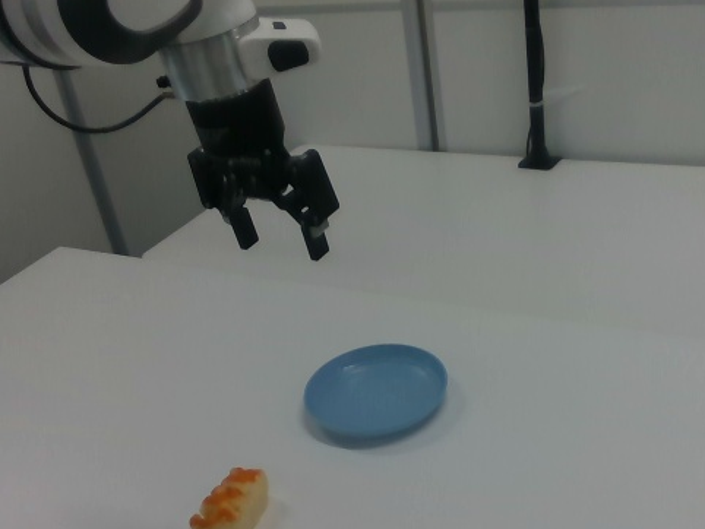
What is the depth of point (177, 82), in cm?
72.9
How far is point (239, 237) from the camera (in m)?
0.867
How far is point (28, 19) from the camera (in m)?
0.634
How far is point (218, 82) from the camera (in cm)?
71.9
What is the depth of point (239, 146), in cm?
75.7
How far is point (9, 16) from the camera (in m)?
0.646
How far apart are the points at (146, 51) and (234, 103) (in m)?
0.102
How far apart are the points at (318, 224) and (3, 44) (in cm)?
28.7
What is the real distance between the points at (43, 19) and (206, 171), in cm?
22.9
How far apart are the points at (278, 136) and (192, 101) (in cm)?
8.1
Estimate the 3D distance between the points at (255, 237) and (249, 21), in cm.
22.8
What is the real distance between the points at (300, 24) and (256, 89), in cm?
6.6
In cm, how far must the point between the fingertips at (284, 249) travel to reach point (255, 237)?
4.3
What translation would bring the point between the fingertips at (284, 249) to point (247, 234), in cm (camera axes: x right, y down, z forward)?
-3.8, -1.6, 1.6
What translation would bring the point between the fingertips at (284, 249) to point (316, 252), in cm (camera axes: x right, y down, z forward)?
3.5, 0.7, -3.6
